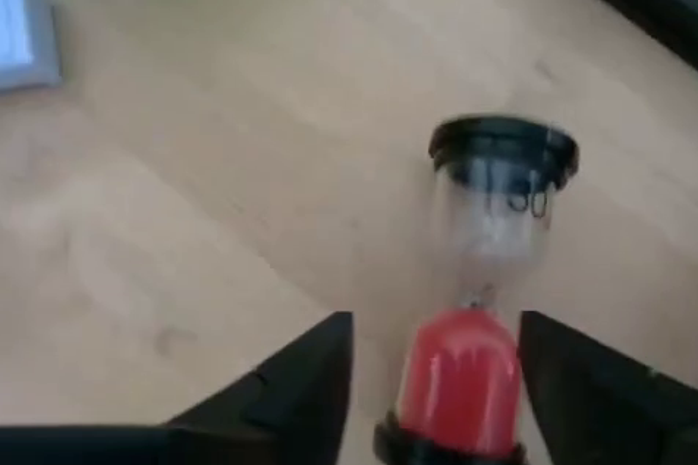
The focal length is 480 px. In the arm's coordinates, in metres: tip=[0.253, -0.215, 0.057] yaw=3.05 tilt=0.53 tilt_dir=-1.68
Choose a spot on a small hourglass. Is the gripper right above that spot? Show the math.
Small hourglass: at (483, 335)
Going straight down, the gripper lands at: (424, 330)
Error right in the picture: about 0.017 m
Error up in the picture: about -0.001 m
Picture right, in the arm's axes = (cos(yaw), sin(yaw)) = (cos(3.05), sin(3.05)) = (-0.996, 0.091)
Picture up, in the arm's axes = (-sin(yaw), cos(yaw)) = (-0.091, -0.996)
Move = error right * picture right + error up * picture up = 0.017 * (-0.996, 0.091) + (-0.001) * (-0.091, -0.996) = (-0.017, 0.003) m
New position = tip + move = (0.253, -0.215) + (-0.017, 0.003) = (0.236, -0.212) m
Distance to move = sqrt((-0.017)^2 + 0.003^2) = 0.017 m
Lined up (within 0.02 m)? 0.017 < 0.02, so yes
